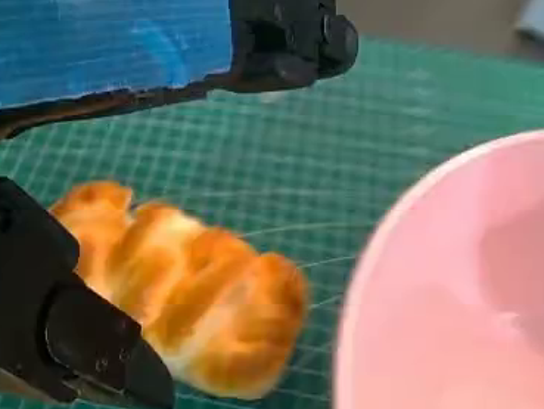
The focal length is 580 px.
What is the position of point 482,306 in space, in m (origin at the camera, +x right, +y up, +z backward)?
(0.086, -0.041, -0.244)

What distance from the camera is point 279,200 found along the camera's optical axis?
0.958 ft

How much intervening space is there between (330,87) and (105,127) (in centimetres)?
13.1

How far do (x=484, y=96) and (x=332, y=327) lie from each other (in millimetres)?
176

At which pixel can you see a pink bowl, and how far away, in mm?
(532, 341), 250 mm

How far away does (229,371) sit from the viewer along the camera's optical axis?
20.2 cm

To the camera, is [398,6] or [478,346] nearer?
[478,346]

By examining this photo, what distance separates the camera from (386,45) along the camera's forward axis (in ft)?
1.190

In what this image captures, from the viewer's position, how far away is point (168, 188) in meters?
0.290

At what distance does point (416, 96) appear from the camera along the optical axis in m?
0.340

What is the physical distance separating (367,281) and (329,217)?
0.124m

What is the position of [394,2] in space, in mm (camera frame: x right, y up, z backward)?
(290, 480, -1362)

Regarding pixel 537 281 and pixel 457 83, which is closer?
pixel 537 281

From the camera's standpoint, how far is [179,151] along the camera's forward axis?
302 mm

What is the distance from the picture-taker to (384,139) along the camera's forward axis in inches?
12.59

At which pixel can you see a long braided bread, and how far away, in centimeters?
[182,287], 20.9 centimeters

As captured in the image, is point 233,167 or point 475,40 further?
point 475,40

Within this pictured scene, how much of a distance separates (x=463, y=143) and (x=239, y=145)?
0.124 m

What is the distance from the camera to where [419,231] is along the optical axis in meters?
0.193
